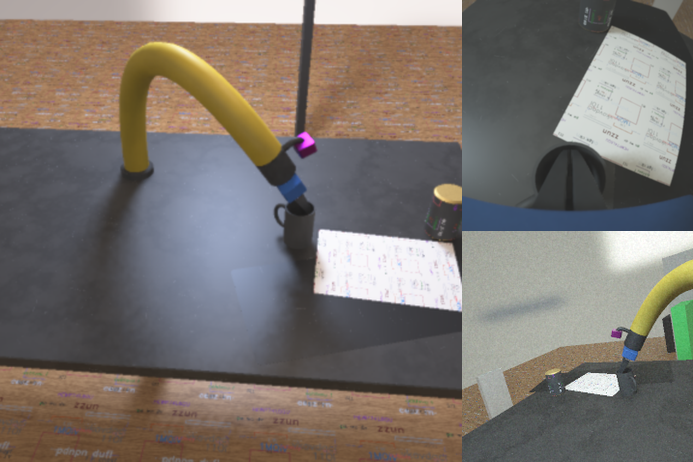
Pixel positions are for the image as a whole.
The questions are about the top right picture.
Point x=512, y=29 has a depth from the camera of 0.309 m.
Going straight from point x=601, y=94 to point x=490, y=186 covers 0.228 m.
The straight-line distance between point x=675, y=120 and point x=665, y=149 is 0.065 m.
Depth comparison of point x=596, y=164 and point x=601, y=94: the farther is point x=601, y=94.
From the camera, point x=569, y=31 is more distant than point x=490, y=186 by 0.126 m.
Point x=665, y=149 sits 0.235 m from the camera.
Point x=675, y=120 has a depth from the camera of 0.258 m.
